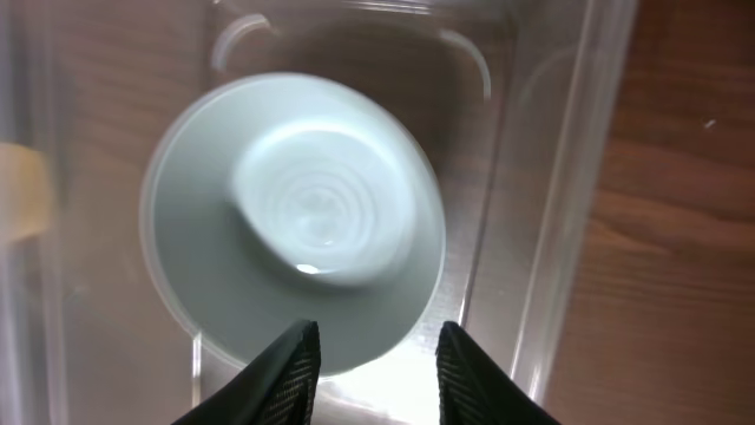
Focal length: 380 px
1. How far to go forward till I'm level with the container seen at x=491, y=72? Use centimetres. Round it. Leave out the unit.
12
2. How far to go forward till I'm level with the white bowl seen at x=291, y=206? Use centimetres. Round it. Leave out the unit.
10
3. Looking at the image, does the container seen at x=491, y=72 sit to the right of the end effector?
yep
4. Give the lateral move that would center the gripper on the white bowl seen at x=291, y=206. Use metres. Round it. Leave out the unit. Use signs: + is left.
0.04
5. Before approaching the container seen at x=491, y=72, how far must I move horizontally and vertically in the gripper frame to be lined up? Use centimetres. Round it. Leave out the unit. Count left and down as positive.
-6, -6
